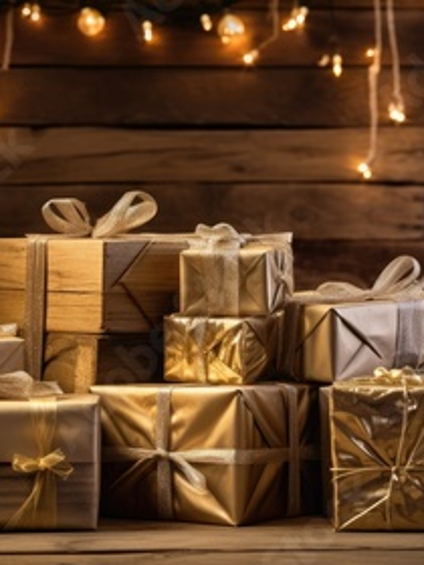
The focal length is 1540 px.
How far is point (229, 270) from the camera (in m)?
2.92
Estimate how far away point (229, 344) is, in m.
2.93
